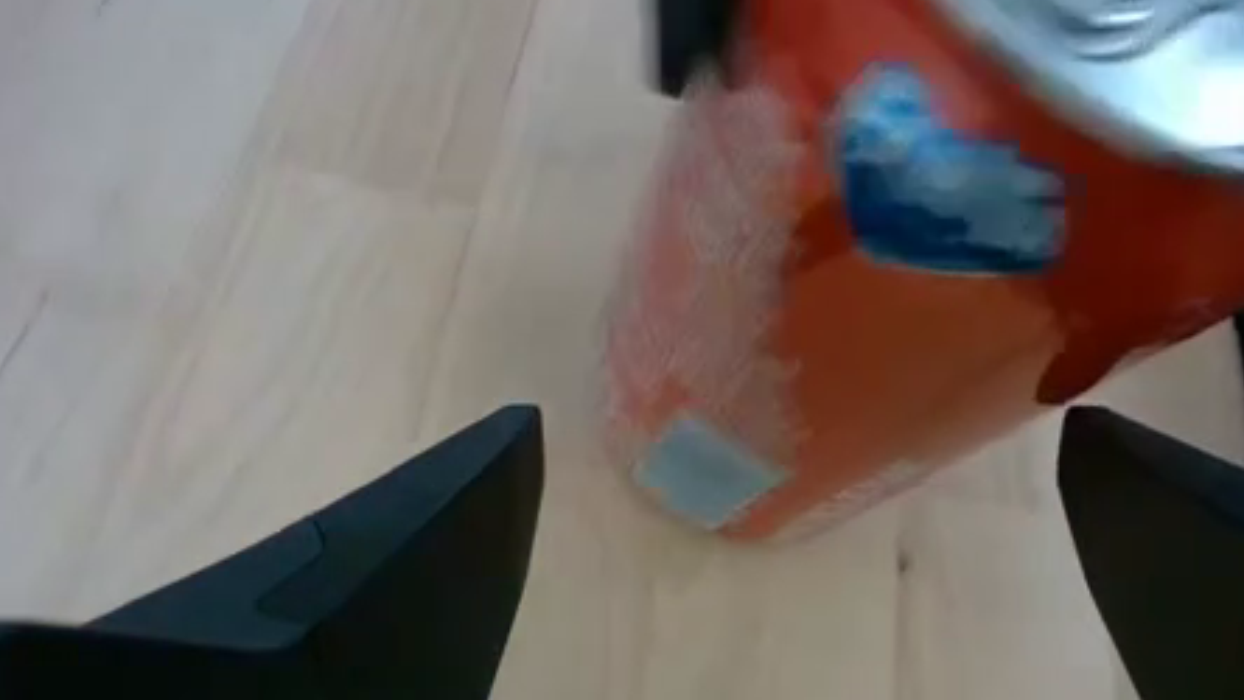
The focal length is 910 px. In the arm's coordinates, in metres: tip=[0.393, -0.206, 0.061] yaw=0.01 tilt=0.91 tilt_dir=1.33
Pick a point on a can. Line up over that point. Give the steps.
Can: pixel (1077, 54)
Where the gripper would land: (798, 441)
Gap right in the picture: about 0.004 m
Gap up in the picture: about 0.015 m
Picture right, in the arm's axes = (cos(yaw), sin(yaw)) = (cos(0.01), sin(0.01)) = (1.000, 0.010)
Picture up, in the arm's axes = (-sin(yaw), cos(yaw)) = (-0.010, 1.000)
Move = gap right * picture right + gap up * picture up = 0.004 * (1.000, 0.010) + 0.015 * (-0.010, 1.000) = (0.004, 0.015) m
Goal = tip + move = (0.393, -0.206) + (0.004, 0.015) = (0.397, -0.191) m
Length of the move = sqrt(0.004^2 + 0.015^2) = 0.016 m
Lined up before moving (within 0.02 m)? 0.016 < 0.02, so yes
